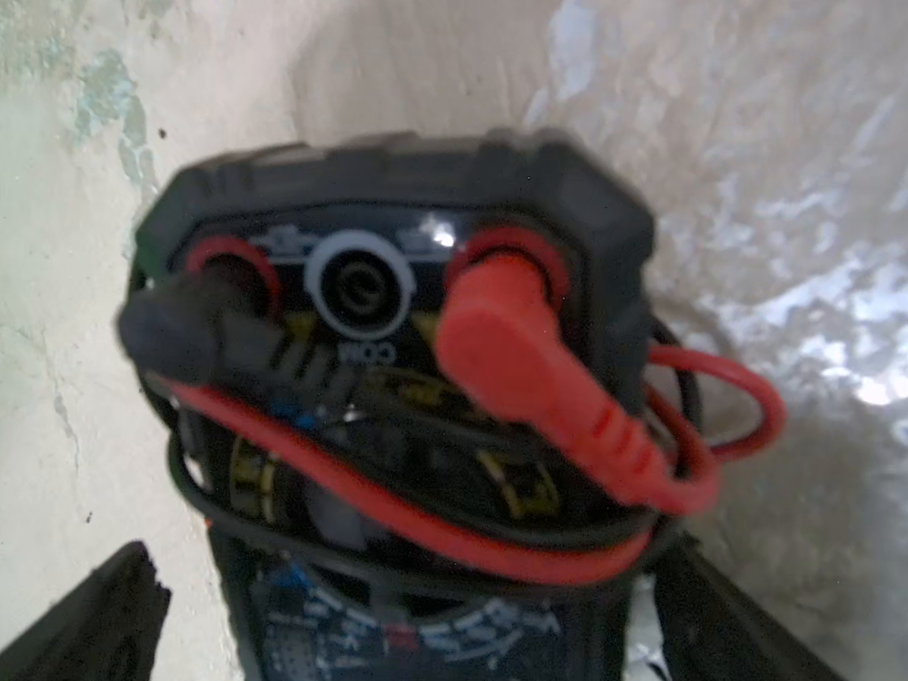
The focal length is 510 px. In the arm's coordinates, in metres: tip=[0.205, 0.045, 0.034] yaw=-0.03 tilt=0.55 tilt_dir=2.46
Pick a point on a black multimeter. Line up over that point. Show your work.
Black multimeter: at (394, 646)
Where the gripper would land: (406, 576)
Offset right in the image ≈ 0.004 m
Offset up in the image ≈ -0.002 m
Image right, in the arm's axes = (cos(yaw), sin(yaw)) = (cos(-0.03), sin(-0.03)) = (1.000, -0.030)
Image up, in the arm's axes = (-sin(yaw), cos(yaw)) = (0.030, 1.000)
Move = offset right * image right + offset up * image up = 0.004 * (1.000, -0.030) + (-0.002) * (0.030, 1.000) = (0.004, -0.002) m
New position = tip + move = (0.205, 0.045) + (0.004, -0.002) = (0.209, 0.043) m
Distance to move = sqrt(0.004^2 + (-0.002)^2) = 0.004 m
Already lined up (within 0.02 m)? 0.004 < 0.02, so yes
